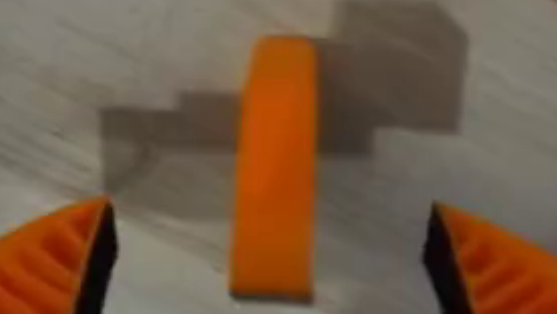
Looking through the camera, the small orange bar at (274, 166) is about 18.4 centimetres away.
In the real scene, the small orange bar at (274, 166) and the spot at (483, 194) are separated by 10.7 centimetres, point to point.
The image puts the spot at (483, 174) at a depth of 25.8 centimetres.
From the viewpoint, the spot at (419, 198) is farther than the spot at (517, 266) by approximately 10.5 centimetres.
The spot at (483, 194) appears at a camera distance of 26.1 centimetres.
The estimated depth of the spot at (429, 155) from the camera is 25.6 centimetres.
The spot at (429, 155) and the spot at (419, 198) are 1.7 centimetres apart.
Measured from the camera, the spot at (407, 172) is 25.9 centimetres away.
